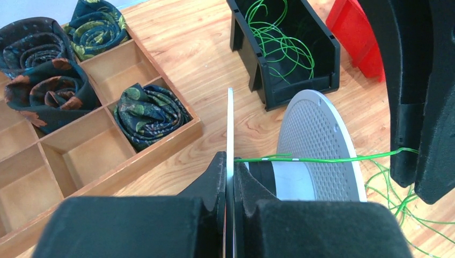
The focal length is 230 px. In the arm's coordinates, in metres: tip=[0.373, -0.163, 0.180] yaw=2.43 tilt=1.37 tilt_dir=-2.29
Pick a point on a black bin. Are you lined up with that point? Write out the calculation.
Black bin: at (302, 26)
Where the gripper would land if lowered vertically: (230, 160)
Gap right in the image ≈ 0.113 m
Gap up in the image ≈ 0.275 m
Image right, in the arm's axes = (cos(yaw), sin(yaw)) = (cos(2.43), sin(2.43)) = (-0.757, 0.653)
Image up, in the arm's axes = (-sin(yaw), cos(yaw)) = (-0.653, -0.757)
Move = gap right · image right + gap up · image up = 0.113 · (-0.757, 0.653) + 0.275 · (-0.653, -0.757) = (-0.265, -0.134) m
Goal = tip + move = (0.373, -0.163) + (-0.265, -0.134) = (0.108, -0.297) m
Distance to move = √((-0.265)² + (-0.134)²) = 0.297 m
Lined up (within 0.02 m)? 0.297 ≥ 0.02, so no
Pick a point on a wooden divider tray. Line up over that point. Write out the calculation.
Wooden divider tray: at (81, 160)
Where the gripper would land if lowered vertically: (230, 160)
Gap right in the image ≈ -0.200 m
Gap up in the image ≈ 0.054 m
Image right, in the arm's axes = (cos(yaw), sin(yaw)) = (cos(2.43), sin(2.43)) = (-0.757, 0.653)
Image up, in the arm's axes = (-sin(yaw), cos(yaw)) = (-0.653, -0.757)
Move = gap right · image right + gap up · image up = -0.200 · (-0.757, 0.653) + 0.054 · (-0.653, -0.757) = (0.116, -0.171) m
Goal = tip + move = (0.373, -0.163) + (0.116, -0.171) = (0.489, -0.334) m
Distance to move = √(0.116² + (-0.171)²) = 0.207 m
Lined up already (within 0.02 m)? 0.207 ≥ 0.02, so no
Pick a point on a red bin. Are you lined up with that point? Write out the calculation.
Red bin: at (348, 24)
Where the gripper would land if lowered vertically: (230, 160)
Gap right in the image ≈ 0.199 m
Gap up in the image ≈ 0.300 m
Image right, in the arm's axes = (cos(yaw), sin(yaw)) = (cos(2.43), sin(2.43)) = (-0.757, 0.653)
Image up, in the arm's axes = (-sin(yaw), cos(yaw)) = (-0.653, -0.757)
Move = gap right · image right + gap up · image up = 0.199 · (-0.757, 0.653) + 0.300 · (-0.653, -0.757) = (-0.347, -0.097) m
Goal = tip + move = (0.373, -0.163) + (-0.347, -0.097) = (0.026, -0.260) m
Distance to move = √((-0.347)² + (-0.097)²) = 0.360 m
Lined up (within 0.02 m)? 0.360 ≥ 0.02, so no
